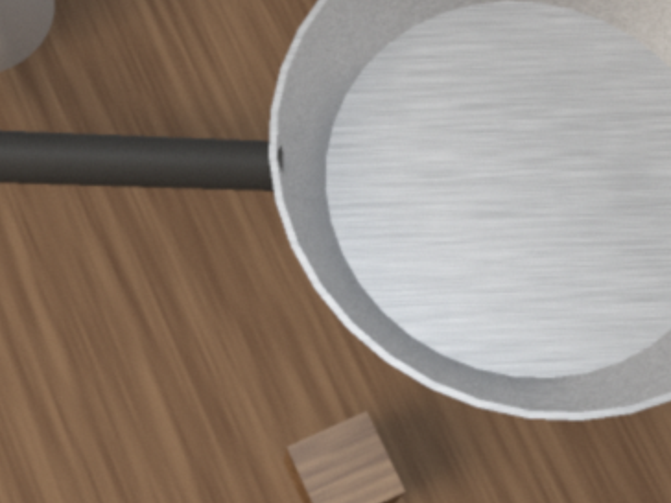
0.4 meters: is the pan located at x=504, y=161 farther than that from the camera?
Yes.
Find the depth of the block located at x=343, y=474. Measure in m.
~0.541 meters.
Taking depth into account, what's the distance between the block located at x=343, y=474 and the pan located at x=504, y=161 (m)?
~0.173 meters.
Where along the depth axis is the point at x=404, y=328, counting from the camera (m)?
~0.595 meters.
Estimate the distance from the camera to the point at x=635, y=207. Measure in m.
~0.622 meters.
